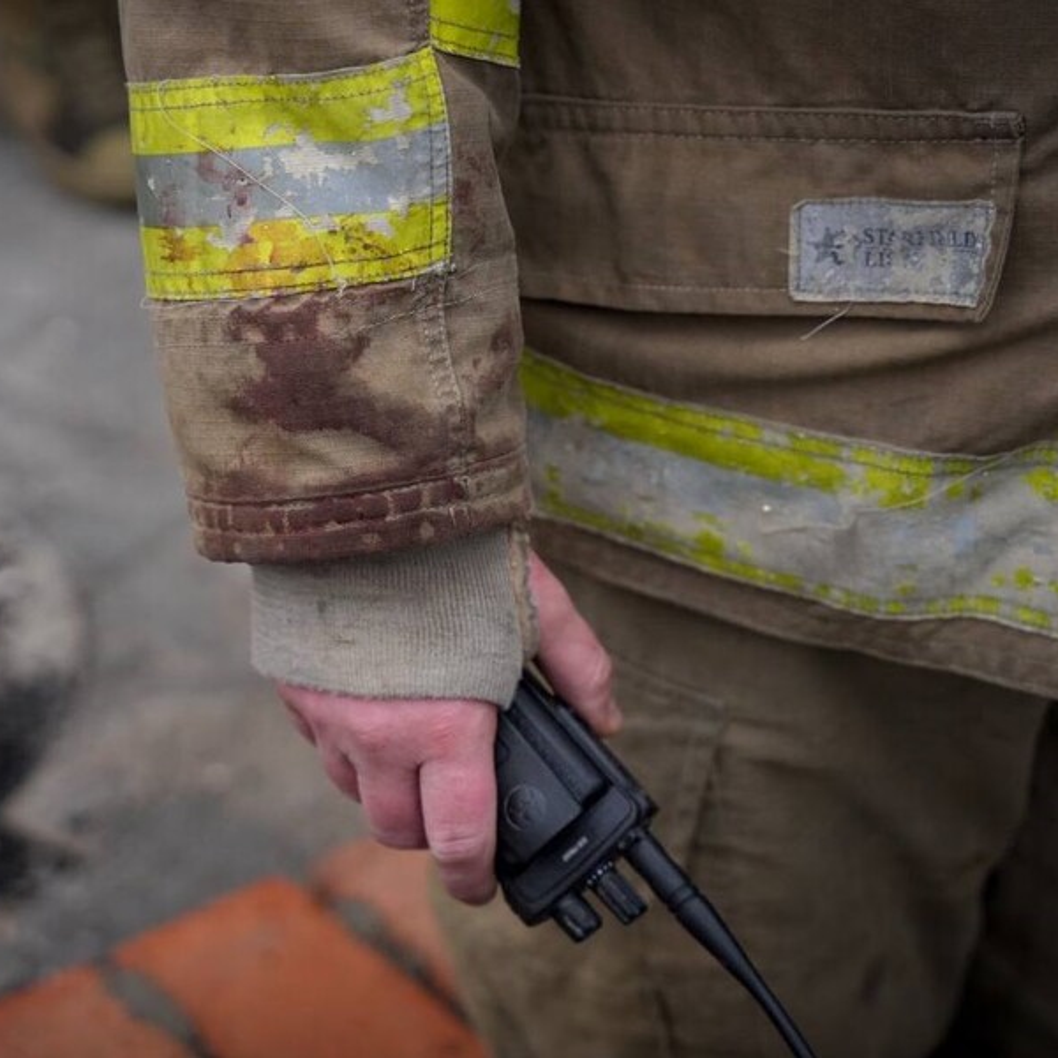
[INFO] closer: the silver reflective stripe near (877, 512) or the red brick near (392, 900): silver reflective stripe
[INFO] the pocket flap camera range (inches): 36.2
[INFO] the pocket flap tip-to-tip length (inches): 7.6
